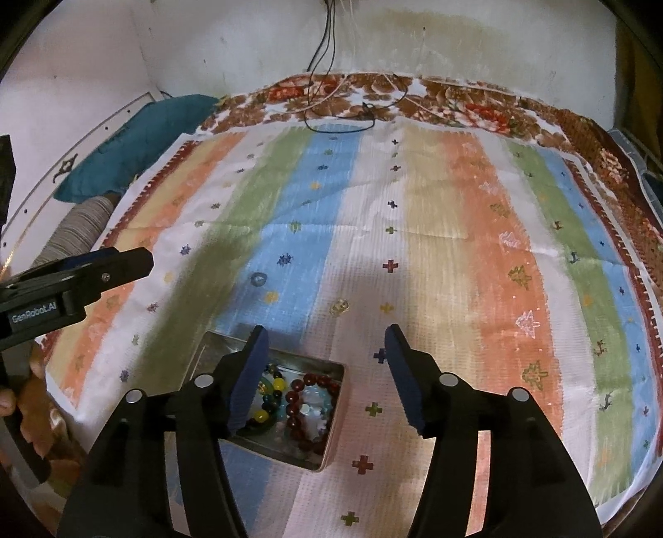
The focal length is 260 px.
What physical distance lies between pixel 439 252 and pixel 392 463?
0.836 ft

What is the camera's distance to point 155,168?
1.993ft

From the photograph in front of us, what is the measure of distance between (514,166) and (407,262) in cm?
40.7

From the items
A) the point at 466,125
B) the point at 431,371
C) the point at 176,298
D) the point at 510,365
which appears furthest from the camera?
the point at 466,125

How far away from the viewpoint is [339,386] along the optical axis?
226 millimetres

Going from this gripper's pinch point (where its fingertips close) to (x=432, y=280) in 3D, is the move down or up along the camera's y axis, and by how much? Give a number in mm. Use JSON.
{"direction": "up", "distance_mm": 25}

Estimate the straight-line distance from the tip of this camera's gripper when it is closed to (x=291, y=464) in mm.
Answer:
109

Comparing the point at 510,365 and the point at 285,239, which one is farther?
the point at 285,239

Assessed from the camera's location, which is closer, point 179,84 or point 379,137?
point 379,137

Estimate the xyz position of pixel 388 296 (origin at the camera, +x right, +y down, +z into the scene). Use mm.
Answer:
(66, 30, 285)

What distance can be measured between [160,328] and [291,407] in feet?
0.707

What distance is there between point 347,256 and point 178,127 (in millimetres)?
816

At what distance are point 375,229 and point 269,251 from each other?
152 millimetres

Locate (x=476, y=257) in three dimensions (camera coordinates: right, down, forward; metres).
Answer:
(0.194, -0.017, 0.300)

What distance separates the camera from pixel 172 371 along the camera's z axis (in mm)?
250

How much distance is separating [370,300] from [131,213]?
0.624m

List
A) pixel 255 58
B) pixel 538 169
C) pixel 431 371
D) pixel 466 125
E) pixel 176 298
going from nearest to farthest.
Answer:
pixel 431 371
pixel 176 298
pixel 538 169
pixel 466 125
pixel 255 58

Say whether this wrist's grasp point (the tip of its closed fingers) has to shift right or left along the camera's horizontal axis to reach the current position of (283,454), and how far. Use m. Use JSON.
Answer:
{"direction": "left", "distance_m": 0.046}

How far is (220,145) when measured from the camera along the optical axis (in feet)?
2.029

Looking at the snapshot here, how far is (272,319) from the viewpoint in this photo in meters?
0.289

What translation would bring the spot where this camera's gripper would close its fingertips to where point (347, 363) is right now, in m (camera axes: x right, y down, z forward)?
(0.016, 0.058, 0.119)

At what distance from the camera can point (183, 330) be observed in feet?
0.932

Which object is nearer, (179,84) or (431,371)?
(431,371)

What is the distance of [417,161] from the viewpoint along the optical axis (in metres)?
0.446

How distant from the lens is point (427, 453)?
0.176m

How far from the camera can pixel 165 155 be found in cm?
63.9

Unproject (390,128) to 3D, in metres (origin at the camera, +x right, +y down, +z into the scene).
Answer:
(0.143, -0.342, 0.536)
